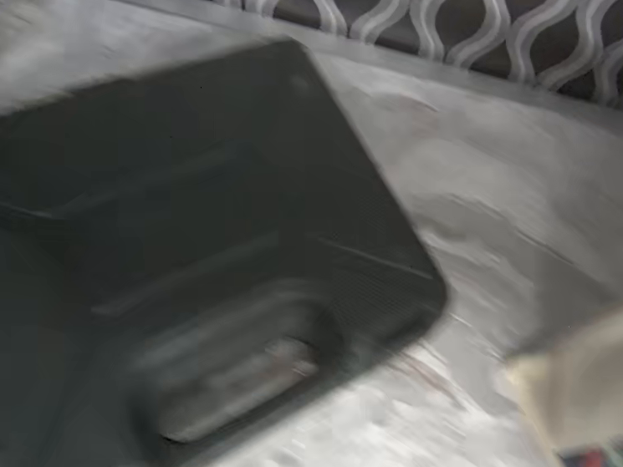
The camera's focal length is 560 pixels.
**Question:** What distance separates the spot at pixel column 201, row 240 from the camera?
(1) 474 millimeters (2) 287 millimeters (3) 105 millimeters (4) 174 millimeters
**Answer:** (2)

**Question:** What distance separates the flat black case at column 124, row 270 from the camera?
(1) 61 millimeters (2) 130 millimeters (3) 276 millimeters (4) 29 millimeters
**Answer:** (3)

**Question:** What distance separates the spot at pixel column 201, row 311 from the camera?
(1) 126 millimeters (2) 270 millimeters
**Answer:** (2)

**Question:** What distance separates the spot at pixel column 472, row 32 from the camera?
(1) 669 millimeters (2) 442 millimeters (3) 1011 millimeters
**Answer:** (2)

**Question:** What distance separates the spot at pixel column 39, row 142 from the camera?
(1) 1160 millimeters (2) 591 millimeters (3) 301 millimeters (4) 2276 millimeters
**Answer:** (3)

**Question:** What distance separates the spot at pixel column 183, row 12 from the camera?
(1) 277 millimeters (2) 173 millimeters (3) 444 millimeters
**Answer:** (3)

